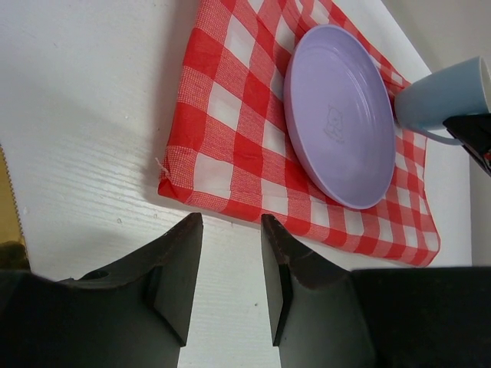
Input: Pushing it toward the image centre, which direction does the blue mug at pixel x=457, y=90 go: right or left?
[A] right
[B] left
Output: B
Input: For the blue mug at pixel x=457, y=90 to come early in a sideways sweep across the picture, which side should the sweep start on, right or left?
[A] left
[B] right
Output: B
